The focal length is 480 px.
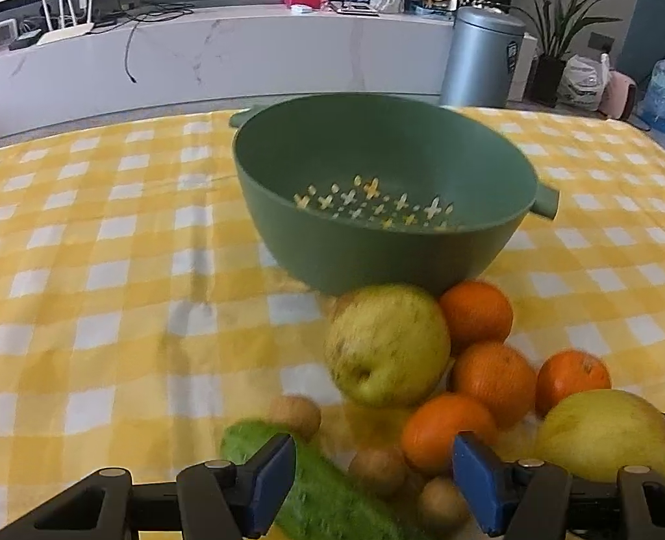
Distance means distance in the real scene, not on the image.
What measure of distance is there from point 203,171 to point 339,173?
0.13m

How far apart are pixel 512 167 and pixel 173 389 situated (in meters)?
0.26

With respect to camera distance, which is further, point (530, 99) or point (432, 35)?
point (530, 99)

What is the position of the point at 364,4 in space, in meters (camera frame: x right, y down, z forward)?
(0.103, -1.037, 1.684)

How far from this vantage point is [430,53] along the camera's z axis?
5.557 ft

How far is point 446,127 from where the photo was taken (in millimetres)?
370

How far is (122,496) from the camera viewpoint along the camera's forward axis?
81 mm

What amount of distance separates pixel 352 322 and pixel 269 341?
7.4 cm

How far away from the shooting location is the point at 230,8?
5.227ft

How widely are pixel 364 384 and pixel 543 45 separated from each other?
2.17m

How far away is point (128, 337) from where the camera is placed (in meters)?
0.27

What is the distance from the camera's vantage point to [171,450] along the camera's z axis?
0.711 ft

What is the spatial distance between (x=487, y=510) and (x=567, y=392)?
0.16m

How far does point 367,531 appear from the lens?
0.527 feet

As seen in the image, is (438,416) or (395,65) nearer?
(438,416)

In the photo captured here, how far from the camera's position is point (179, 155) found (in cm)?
44.6

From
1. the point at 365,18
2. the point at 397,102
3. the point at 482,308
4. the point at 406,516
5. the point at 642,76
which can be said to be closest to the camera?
the point at 406,516

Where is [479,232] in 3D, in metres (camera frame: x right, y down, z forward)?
(0.074, -0.020, 0.239)

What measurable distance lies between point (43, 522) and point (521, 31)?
1813 mm

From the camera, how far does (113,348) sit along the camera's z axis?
0.864 feet

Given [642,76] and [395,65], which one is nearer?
[395,65]

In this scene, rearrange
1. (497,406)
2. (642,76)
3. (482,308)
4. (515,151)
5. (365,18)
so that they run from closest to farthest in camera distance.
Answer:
(497,406)
(482,308)
(515,151)
(365,18)
(642,76)

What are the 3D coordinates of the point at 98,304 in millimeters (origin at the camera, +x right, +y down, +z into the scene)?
(-153, 19, 291)
